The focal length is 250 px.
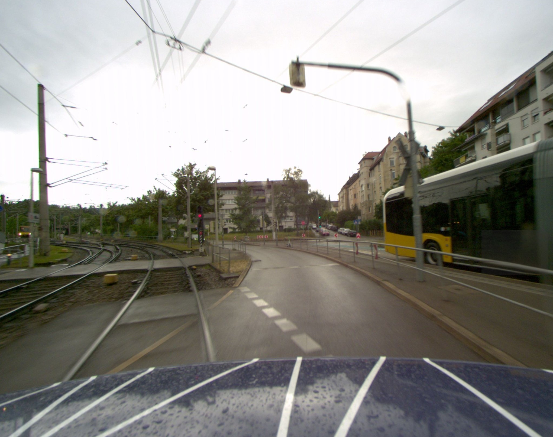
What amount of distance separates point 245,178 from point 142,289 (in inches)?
1957

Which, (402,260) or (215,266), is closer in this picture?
(402,260)

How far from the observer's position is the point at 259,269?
1118 cm

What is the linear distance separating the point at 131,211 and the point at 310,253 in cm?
4972

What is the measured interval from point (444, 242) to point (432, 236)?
1.92 feet

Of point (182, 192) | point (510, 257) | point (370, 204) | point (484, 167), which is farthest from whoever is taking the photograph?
point (370, 204)

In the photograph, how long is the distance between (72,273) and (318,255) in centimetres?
1226

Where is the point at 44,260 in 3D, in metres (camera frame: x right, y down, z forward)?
(-14.51, 2.72, 17.00)

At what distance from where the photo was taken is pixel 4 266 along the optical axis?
1447cm

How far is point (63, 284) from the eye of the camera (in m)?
10.5

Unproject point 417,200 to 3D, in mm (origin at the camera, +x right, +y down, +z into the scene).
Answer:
(3556, -462, 5886)

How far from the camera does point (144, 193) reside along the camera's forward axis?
55.9 m

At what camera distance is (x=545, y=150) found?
4834 mm

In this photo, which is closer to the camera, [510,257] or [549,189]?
[549,189]

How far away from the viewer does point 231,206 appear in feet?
243

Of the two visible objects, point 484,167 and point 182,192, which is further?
point 182,192

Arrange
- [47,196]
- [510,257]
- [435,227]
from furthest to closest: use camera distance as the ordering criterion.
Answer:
[47,196] → [435,227] → [510,257]

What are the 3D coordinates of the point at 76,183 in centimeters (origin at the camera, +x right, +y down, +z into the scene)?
(-1554, -267, 2130)

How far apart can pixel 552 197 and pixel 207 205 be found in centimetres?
2952

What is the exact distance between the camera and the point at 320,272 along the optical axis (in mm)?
9055

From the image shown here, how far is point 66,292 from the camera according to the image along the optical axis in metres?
8.73

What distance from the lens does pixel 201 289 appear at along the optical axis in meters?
8.32

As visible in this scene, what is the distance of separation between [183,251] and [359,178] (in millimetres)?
66782
